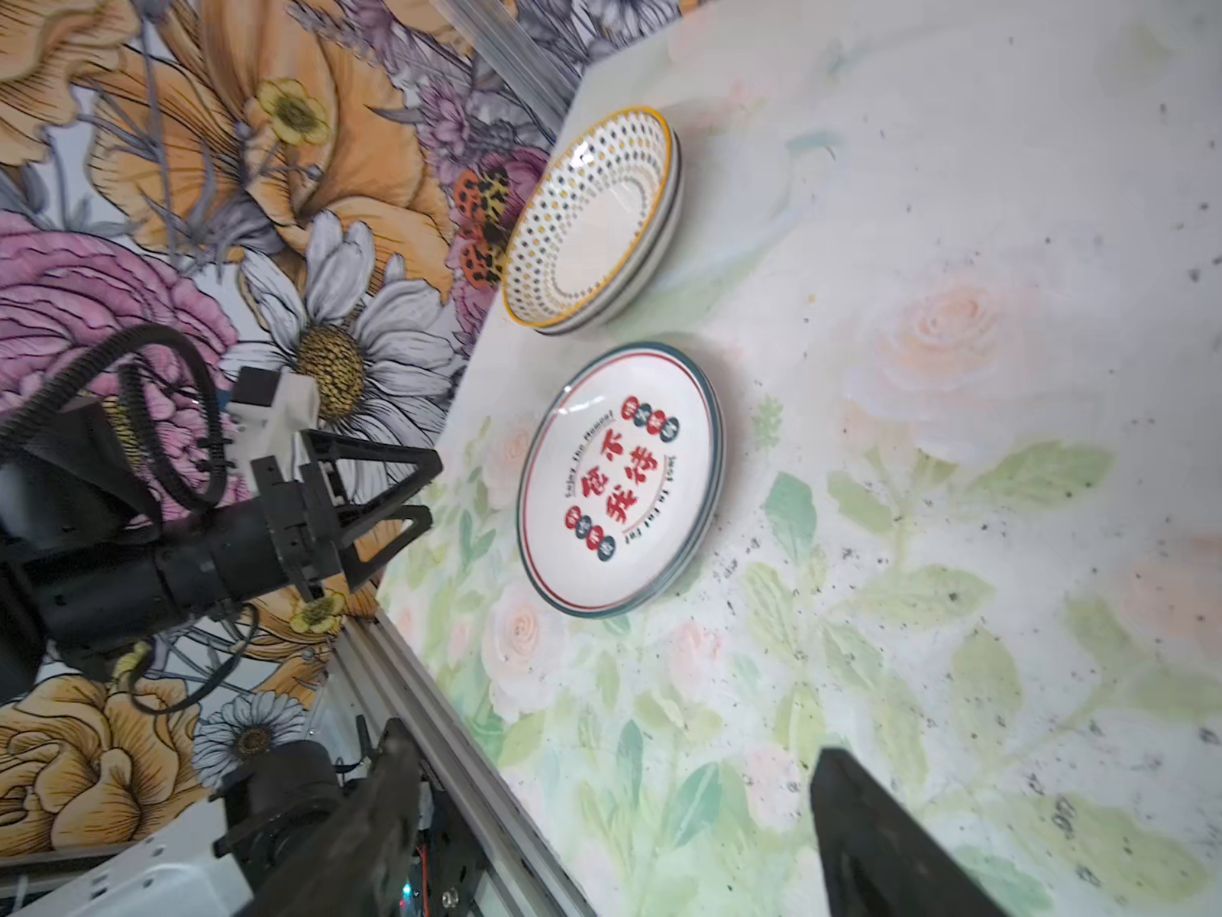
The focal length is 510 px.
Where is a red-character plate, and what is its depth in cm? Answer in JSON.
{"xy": [621, 479], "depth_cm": 39.5}
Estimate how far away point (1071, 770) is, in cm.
20.0
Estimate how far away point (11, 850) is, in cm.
52.3
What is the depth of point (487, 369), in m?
0.617
